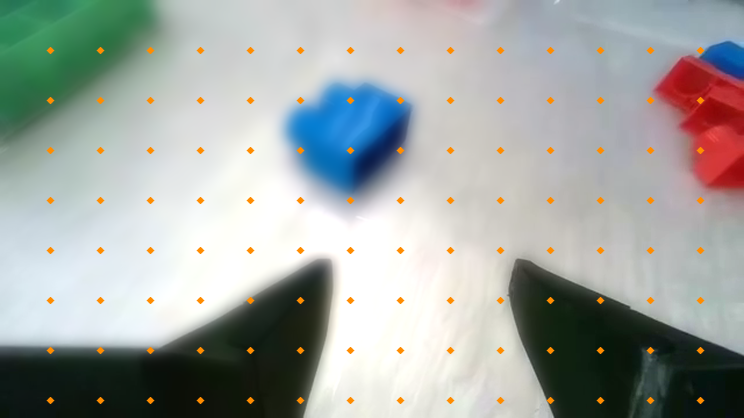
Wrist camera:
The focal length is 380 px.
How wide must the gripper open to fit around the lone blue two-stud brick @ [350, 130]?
Approximately 68 millimeters
